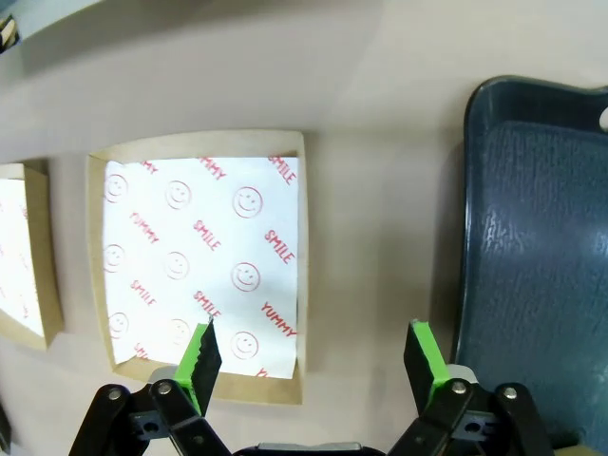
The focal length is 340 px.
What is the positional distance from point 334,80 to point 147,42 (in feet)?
0.425

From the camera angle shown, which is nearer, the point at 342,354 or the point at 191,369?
the point at 191,369

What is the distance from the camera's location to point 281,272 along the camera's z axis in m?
0.193

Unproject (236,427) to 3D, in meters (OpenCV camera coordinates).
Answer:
(-0.049, 0.137, 0.217)

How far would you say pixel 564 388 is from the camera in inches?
6.77

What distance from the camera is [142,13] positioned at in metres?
0.185

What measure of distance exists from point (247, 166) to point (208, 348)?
0.103 m

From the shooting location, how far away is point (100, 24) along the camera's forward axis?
0.191m

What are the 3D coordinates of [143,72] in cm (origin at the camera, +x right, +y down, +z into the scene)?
(-10.5, -10.7, 19.1)

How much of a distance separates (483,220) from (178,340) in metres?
0.199

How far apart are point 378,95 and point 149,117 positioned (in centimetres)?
13.9

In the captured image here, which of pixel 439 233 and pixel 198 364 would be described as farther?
pixel 439 233

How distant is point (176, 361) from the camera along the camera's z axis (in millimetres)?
211

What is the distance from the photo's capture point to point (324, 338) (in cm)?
19.6

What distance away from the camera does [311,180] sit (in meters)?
0.185

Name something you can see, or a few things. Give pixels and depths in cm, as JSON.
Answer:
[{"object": "empty box", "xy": [205, 261], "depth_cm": 19.9}]

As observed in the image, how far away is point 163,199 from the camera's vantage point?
0.198 meters
